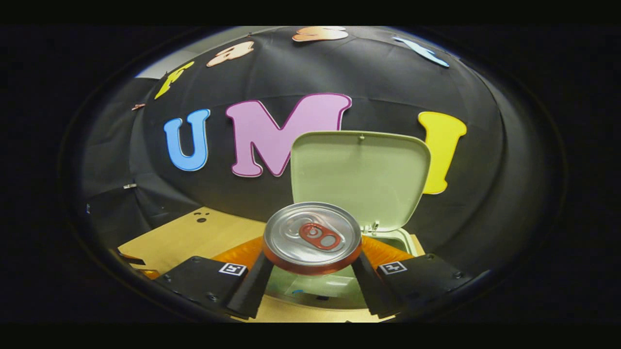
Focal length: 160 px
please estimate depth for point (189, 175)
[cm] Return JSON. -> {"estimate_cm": 55.5}
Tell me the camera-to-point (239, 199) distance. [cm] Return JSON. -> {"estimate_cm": 59.3}
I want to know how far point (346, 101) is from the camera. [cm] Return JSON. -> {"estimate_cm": 32.1}
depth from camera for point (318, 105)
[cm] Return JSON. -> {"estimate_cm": 33.9}
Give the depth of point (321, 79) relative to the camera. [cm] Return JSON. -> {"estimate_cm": 31.0}
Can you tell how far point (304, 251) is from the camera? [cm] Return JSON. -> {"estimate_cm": 8.8}
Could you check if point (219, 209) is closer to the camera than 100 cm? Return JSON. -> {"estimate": true}
